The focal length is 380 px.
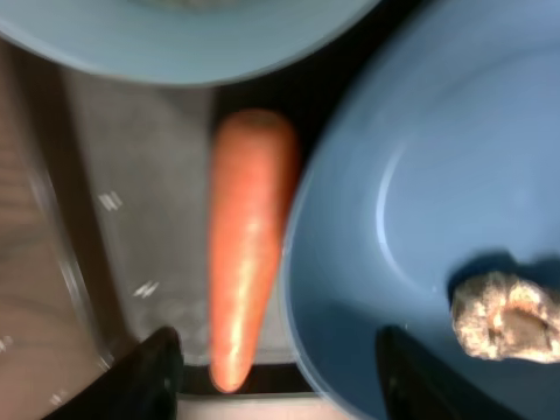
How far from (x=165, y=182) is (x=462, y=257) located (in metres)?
0.131

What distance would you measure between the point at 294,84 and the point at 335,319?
88 mm

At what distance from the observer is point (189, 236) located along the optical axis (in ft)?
0.515

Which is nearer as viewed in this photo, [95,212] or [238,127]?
[238,127]

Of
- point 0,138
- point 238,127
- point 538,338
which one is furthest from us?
point 538,338

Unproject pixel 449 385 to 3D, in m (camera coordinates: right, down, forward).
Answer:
(0.029, 0.030, 0.063)

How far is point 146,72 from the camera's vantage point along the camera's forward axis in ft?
0.269

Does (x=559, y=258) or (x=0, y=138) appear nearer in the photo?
(x=0, y=138)

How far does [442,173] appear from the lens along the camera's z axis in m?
0.147

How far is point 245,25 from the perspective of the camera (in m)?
0.088

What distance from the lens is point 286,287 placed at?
4.27 inches

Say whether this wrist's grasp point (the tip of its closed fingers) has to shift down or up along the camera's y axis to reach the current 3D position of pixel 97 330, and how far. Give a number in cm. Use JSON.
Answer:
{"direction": "down", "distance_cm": 2.5}

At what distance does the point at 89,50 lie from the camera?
8.1 centimetres

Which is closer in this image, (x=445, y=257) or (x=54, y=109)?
(x=54, y=109)

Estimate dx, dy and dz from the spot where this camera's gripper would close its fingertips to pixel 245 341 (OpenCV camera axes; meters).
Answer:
(-0.013, 0.019, 0.057)

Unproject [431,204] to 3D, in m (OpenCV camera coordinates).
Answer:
(0.061, -0.002, 0.154)

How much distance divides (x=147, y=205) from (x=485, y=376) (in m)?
0.174

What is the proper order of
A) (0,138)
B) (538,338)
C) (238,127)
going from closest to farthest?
(238,127) → (0,138) → (538,338)

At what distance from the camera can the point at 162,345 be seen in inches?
3.18

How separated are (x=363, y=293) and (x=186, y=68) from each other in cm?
11.7

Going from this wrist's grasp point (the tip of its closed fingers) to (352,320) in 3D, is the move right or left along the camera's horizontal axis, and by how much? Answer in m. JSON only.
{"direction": "right", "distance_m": 0.031}

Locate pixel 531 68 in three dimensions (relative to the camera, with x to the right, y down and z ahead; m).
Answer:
(0.086, -0.048, 0.129)

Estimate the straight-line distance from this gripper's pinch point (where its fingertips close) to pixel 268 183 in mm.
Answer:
45

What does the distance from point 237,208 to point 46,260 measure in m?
0.101

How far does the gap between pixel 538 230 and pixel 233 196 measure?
136 mm

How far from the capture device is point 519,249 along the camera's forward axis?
16.8 cm

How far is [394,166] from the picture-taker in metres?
0.145
